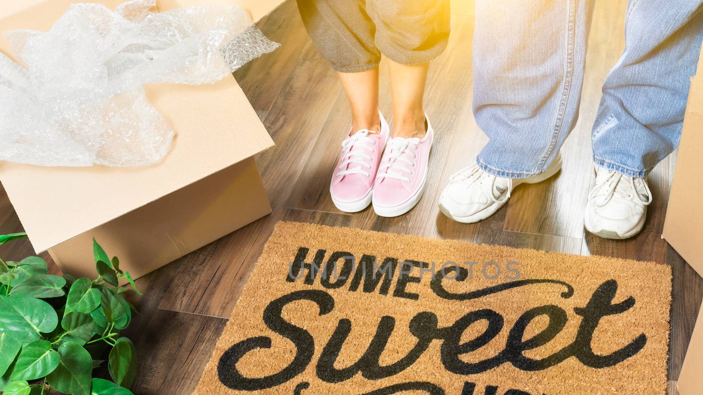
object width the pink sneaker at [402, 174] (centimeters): 9
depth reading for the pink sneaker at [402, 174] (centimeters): 152
